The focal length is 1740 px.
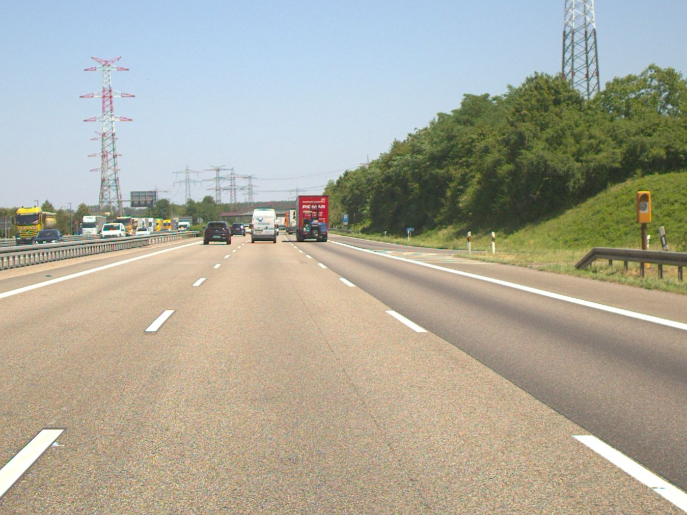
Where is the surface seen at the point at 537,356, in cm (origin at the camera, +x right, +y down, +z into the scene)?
(219, 111, 1987)

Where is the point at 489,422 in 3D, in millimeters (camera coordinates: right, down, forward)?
(1110, 1250, 13382)

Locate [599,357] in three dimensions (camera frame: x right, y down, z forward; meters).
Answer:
(2.99, 1.16, 20.54)

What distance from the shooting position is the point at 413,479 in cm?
1046

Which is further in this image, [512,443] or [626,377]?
[626,377]

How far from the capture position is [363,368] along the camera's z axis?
18107mm

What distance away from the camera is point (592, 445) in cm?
1205

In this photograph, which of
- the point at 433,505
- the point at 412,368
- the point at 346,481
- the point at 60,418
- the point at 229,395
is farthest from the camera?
the point at 412,368

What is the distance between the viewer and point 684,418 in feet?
45.0

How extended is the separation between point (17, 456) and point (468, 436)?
3267 mm

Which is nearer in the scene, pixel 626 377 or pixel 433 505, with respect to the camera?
pixel 433 505

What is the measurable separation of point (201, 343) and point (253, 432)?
9.01m

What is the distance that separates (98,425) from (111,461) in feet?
6.32

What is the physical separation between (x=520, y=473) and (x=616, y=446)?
1593 millimetres

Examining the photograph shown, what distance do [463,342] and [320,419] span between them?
9.11m

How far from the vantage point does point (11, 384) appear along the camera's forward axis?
16.0 meters

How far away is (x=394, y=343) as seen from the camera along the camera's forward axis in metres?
21.8

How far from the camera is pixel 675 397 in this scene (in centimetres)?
1525

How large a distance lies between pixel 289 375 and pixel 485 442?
545 cm

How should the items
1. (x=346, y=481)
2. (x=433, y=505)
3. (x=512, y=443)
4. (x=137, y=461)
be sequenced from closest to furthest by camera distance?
1. (x=433, y=505)
2. (x=346, y=481)
3. (x=137, y=461)
4. (x=512, y=443)

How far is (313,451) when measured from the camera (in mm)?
11619

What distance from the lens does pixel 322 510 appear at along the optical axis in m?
9.16

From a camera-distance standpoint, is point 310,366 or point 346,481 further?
point 310,366
